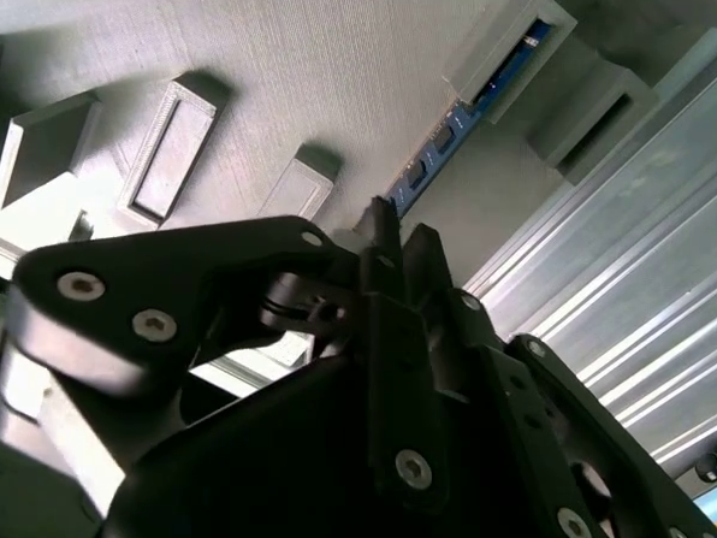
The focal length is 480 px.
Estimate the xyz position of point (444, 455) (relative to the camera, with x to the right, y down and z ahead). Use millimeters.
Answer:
(13, 28, 72)

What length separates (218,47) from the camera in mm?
161

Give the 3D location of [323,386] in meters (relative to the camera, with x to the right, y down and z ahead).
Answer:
(-0.006, 0.020, 0.082)

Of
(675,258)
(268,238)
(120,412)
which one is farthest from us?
(675,258)

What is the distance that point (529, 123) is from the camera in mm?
170

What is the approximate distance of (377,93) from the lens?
16.7 cm

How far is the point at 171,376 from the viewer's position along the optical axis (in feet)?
0.233

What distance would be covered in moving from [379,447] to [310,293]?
48 mm

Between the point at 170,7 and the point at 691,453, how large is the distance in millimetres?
328

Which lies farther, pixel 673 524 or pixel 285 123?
pixel 285 123

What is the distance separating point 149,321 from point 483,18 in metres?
0.139

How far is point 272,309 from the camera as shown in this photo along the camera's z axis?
4.31 inches

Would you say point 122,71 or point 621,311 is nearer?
point 122,71

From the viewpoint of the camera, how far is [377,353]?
0.086 metres

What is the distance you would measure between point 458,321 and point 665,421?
0.208 metres

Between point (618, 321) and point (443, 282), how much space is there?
0.133 m

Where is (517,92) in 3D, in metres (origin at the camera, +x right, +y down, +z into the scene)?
(0.048, -0.053, 0.142)

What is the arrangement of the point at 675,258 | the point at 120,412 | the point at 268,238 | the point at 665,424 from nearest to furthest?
the point at 120,412 → the point at 268,238 → the point at 675,258 → the point at 665,424

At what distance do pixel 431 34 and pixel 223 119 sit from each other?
79 mm

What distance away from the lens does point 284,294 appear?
0.108 m

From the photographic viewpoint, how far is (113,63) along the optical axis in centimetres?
16.6

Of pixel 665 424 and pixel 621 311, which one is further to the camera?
pixel 665 424

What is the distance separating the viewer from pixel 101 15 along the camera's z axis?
0.518 feet
